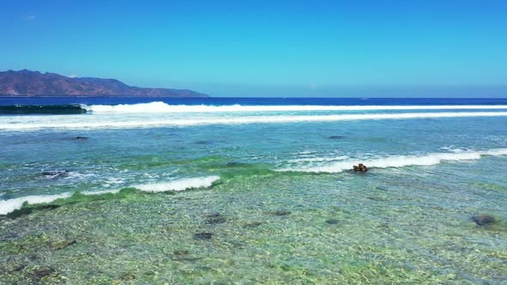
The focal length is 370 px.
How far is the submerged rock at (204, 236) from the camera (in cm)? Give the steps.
Edge pixels: (193, 236), (212, 235)
Real size ~ 31.1 cm
Size in pixels = sqrt((212 - 193)**2 + (236 - 235)**2) = 19 px
Distance from the camera = focal length * real size / size in pixels = 370 * 31.1 / 19 = 605.6 cm
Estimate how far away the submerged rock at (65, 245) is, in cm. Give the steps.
Edge pixels: (52, 247), (76, 240)
Real size ~ 37.5 cm
Size in pixels = sqrt((76 - 52)**2 + (247 - 240)**2) = 25 px
Distance from the camera = focal length * real size / size in pixels = 370 * 37.5 / 25 = 555.0 cm
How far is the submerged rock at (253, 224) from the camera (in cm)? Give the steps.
Edge pixels: (243, 226), (262, 223)
Real size ~ 33.2 cm
Size in pixels = sqrt((262 - 243)**2 + (226 - 223)**2) = 19 px
Distance from the camera = focal length * real size / size in pixels = 370 * 33.2 / 19 = 646.5 cm
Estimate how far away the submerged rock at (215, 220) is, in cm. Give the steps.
Edge pixels: (206, 221), (226, 219)
Real size ~ 35.3 cm
Size in pixels = sqrt((226 - 206)**2 + (221 - 219)**2) = 20 px
Distance from the camera = focal length * real size / size in pixels = 370 * 35.3 / 20 = 653.0 cm
